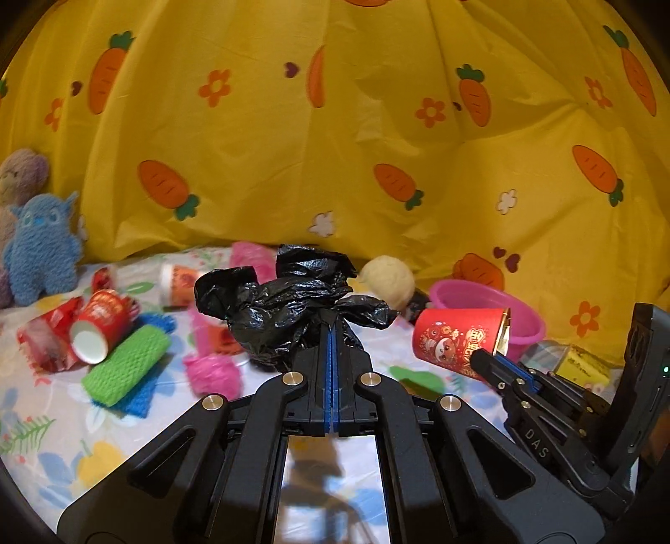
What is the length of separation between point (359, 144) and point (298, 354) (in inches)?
23.08

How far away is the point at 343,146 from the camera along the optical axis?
537 mm

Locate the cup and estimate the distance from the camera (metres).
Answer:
[458, 339], 0.182 metres

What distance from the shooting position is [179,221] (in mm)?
481

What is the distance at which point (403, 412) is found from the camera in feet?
0.203

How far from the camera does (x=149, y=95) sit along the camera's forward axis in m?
0.311

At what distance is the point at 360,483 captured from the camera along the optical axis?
0.168 meters

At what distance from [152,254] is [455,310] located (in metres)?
0.546

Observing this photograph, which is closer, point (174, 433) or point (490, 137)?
point (174, 433)

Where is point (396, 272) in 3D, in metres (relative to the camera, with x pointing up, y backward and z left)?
(-0.013, -0.583, -0.152)

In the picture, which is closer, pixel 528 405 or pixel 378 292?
pixel 528 405

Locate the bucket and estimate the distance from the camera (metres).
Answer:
(494,301), 0.473 metres

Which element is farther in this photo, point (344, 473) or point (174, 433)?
point (344, 473)

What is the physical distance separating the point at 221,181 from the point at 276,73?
23.5cm

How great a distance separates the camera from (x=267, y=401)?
6.7cm

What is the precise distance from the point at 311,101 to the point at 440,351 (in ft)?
1.403

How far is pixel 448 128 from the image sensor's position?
555 millimetres

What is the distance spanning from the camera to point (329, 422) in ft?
0.220

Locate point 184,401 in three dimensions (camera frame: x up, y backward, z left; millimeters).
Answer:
(-143, -209, 156)

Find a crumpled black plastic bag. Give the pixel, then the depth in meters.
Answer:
(289, 305), 0.139 meters
